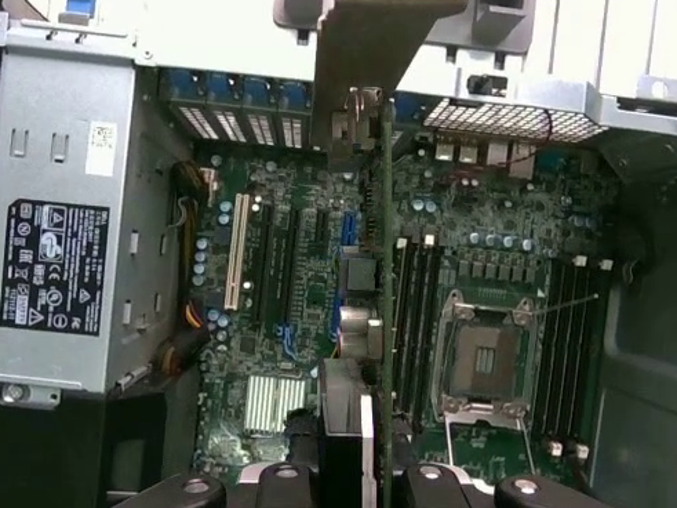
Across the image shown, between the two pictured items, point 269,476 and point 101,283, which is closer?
point 269,476

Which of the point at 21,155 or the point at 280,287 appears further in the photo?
the point at 280,287

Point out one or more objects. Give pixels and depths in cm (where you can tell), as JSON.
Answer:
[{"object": "motherboard", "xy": [305, 282], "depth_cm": 41.5}, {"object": "gpu", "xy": [382, 282]}]

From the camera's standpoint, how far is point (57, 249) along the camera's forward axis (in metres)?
0.262

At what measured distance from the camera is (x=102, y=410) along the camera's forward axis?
26.2 centimetres

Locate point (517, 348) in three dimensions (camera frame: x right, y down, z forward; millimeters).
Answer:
(138, 73, 423)

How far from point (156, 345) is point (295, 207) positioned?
0.144 metres

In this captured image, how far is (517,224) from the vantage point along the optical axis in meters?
0.426

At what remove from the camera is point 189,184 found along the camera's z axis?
343 millimetres

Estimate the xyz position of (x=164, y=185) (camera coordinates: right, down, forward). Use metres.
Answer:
(-0.110, -0.043, 0.342)

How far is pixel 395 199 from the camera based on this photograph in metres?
0.421

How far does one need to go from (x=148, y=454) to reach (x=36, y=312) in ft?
0.318

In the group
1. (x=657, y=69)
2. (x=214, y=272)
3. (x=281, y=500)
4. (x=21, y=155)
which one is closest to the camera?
(x=281, y=500)

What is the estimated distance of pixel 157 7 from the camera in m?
0.430

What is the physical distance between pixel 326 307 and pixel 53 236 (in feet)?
0.683

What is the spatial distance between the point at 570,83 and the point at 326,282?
0.215m

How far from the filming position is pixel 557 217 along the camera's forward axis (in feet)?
1.404

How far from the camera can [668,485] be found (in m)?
0.340
